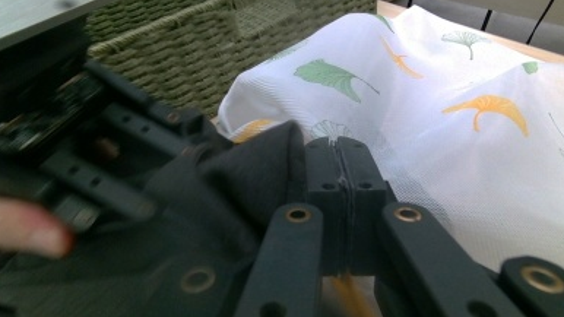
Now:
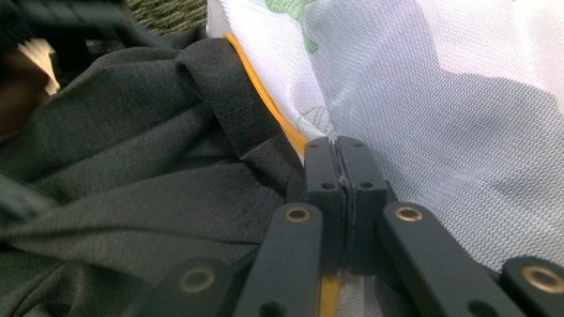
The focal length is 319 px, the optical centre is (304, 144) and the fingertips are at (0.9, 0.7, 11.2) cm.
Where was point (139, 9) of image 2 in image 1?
[151, 85]
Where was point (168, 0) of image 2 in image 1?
[177, 76]
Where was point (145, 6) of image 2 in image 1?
[156, 82]
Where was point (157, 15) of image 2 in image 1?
[166, 88]
